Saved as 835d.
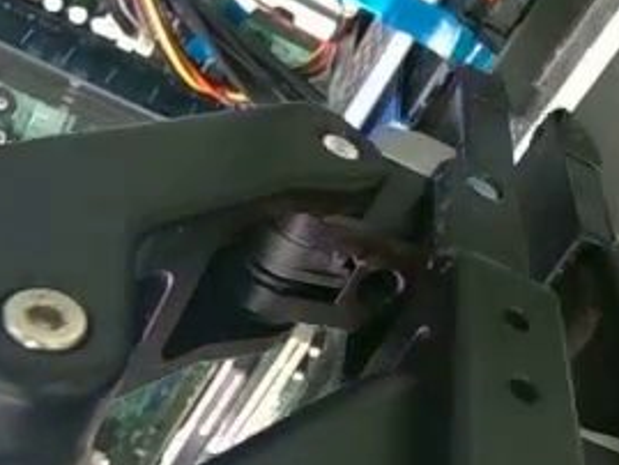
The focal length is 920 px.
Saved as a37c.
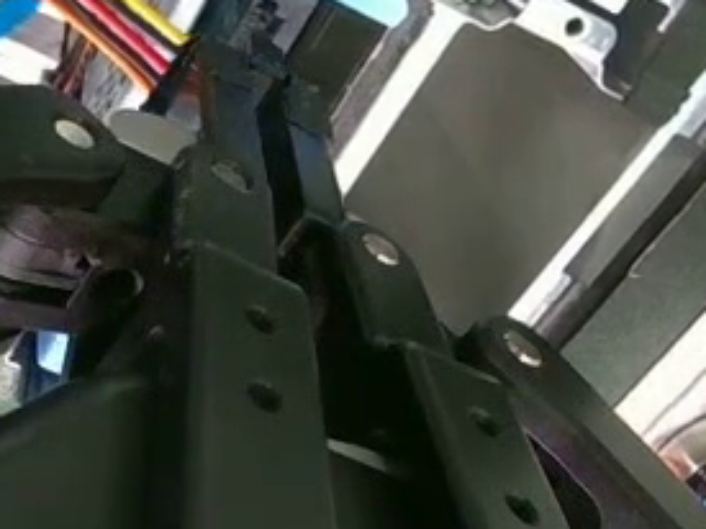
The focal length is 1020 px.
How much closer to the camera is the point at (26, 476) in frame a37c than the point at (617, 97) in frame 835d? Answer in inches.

9.9 inches

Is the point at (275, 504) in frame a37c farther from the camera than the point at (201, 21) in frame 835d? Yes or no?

no

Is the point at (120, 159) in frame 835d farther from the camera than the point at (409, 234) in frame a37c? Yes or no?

no

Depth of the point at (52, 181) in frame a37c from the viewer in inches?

4.1 inches

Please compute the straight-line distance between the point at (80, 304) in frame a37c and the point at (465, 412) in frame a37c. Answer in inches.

1.7 inches

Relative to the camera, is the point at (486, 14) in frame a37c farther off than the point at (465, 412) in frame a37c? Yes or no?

yes

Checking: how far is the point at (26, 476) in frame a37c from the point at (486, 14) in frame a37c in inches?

4.8 inches

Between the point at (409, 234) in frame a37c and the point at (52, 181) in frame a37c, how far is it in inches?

7.5 inches

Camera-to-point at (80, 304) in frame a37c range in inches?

4.5 inches

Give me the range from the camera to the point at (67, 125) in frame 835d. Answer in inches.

15.4 inches

